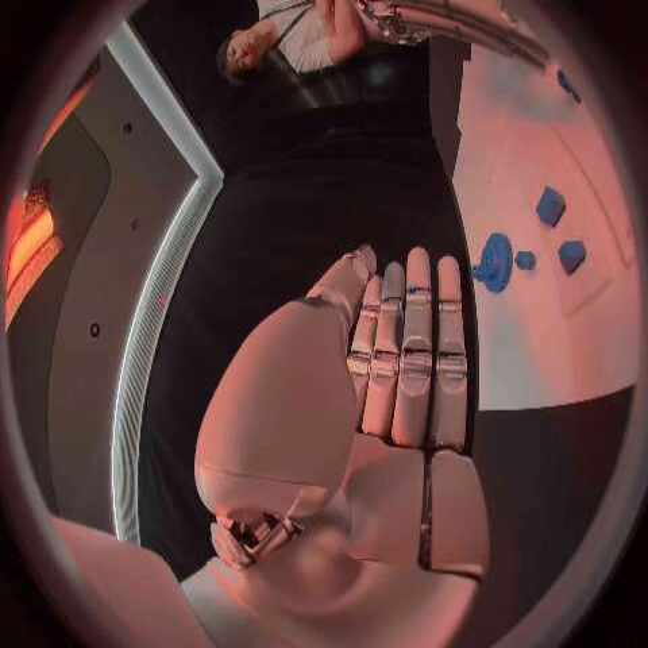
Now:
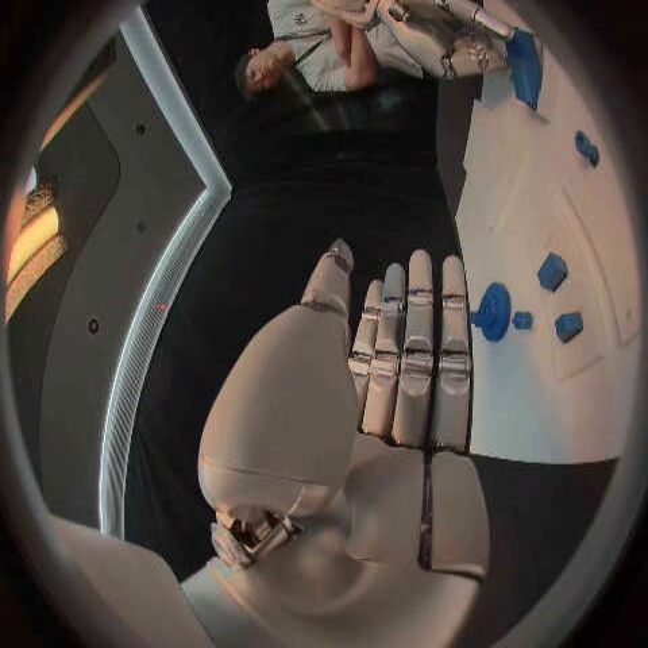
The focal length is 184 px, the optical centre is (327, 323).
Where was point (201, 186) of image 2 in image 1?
[193, 177]
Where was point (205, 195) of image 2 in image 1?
[198, 185]
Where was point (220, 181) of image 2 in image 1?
[212, 170]
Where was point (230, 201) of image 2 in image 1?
[222, 189]
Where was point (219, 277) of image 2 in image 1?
[217, 264]
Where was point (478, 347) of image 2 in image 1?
[481, 302]
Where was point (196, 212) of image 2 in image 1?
[189, 204]
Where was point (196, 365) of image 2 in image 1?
[199, 354]
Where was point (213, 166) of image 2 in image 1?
[204, 155]
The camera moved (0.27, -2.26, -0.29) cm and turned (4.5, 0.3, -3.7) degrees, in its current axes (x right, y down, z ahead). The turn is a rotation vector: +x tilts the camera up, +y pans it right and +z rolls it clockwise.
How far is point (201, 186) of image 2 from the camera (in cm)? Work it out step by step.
Same point in image 1: (193, 177)
Lens distortion: too large to triangulate
Estimated depth ≈ 110.9 cm
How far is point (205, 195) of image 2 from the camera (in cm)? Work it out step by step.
Same point in image 1: (198, 185)
Lens distortion: too large to triangulate
Estimated depth ≈ 114.0 cm
